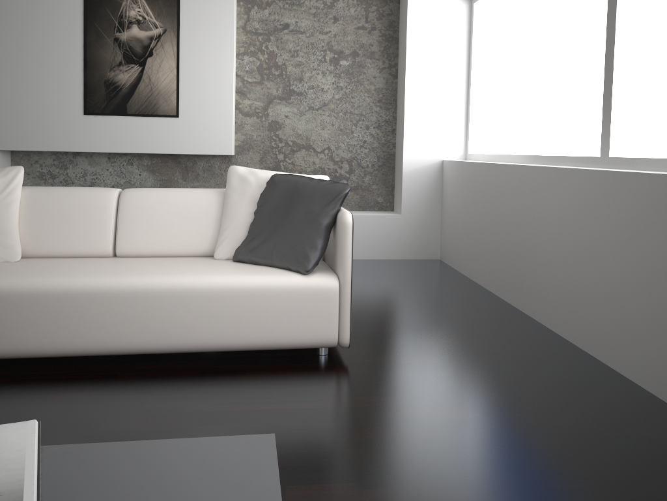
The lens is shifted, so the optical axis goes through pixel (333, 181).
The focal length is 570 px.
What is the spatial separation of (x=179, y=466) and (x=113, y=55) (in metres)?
4.10

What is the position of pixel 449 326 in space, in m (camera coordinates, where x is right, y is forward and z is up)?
(0.63, 3.09, -0.78)

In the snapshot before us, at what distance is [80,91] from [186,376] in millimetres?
3068

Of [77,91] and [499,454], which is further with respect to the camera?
[77,91]

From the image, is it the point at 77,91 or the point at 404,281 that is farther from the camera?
the point at 77,91

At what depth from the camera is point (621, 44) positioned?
9.51 ft

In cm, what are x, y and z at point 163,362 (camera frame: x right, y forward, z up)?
(-74, 248, -78)

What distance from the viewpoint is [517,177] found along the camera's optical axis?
351 centimetres

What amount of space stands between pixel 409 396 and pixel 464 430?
0.30 metres

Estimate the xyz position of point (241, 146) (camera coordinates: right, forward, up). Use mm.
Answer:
(-805, 5044, 308)

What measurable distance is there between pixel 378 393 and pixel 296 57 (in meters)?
3.46

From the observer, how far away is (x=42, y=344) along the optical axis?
7.60 ft

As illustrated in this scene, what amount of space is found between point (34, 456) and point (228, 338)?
134 centimetres

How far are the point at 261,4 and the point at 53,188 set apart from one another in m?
2.70

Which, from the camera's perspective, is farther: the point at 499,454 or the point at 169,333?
the point at 169,333

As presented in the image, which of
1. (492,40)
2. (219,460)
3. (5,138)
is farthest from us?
(492,40)

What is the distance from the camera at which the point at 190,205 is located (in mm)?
2998

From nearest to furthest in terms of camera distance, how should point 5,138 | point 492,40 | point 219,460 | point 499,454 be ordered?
point 219,460 < point 499,454 < point 5,138 < point 492,40

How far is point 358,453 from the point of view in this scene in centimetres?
177

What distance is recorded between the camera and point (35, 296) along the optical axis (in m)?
2.30

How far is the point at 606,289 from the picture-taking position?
102 inches

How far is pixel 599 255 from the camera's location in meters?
2.64

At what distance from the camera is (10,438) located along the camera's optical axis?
1176 mm
